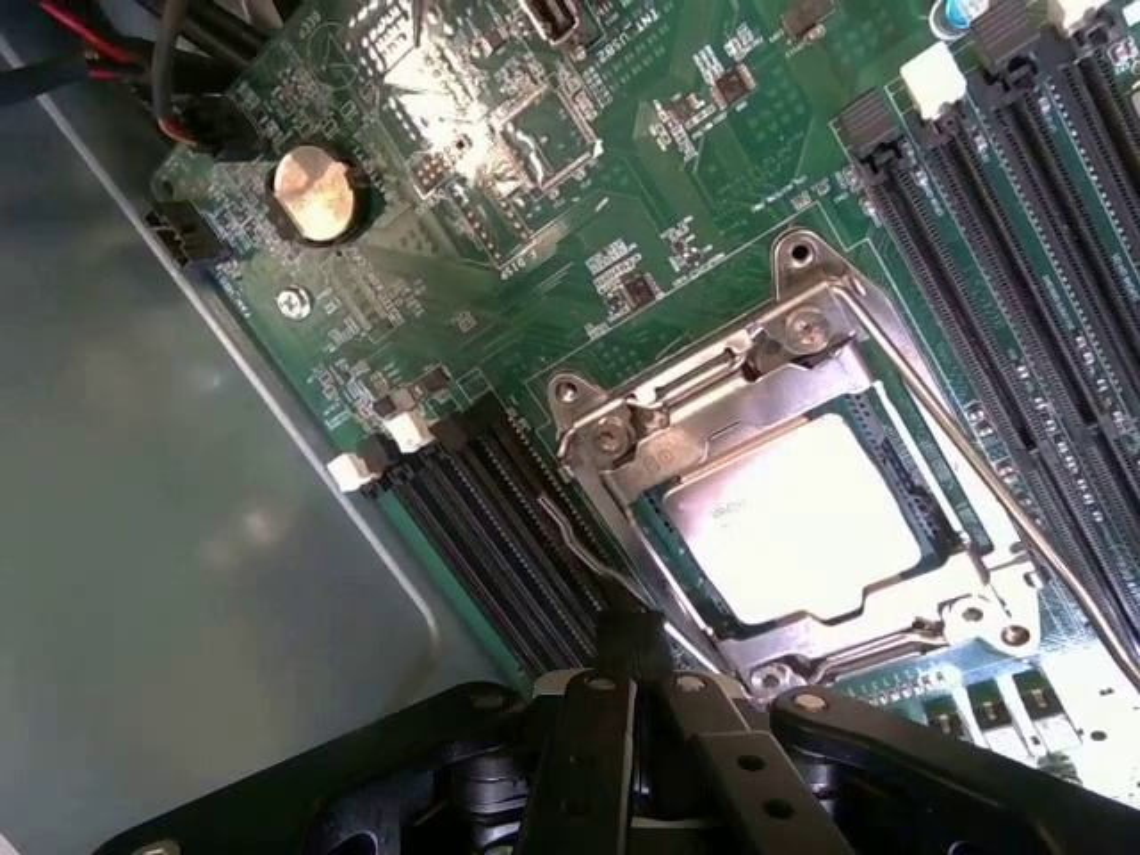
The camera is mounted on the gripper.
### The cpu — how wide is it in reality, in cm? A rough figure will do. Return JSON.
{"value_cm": 4}

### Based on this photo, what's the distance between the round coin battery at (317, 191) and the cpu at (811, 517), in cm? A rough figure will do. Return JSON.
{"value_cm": 12}

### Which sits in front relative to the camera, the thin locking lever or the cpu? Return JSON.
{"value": "cpu"}

